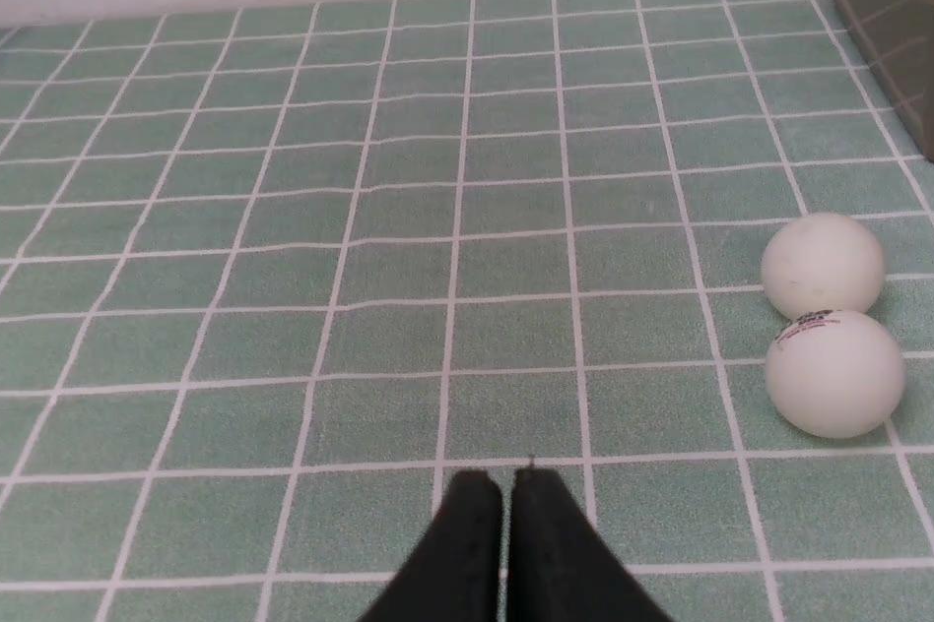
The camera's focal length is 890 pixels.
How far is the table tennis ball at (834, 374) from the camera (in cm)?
26.6
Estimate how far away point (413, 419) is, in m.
0.306
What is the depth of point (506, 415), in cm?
30.4
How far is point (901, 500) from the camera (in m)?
0.268
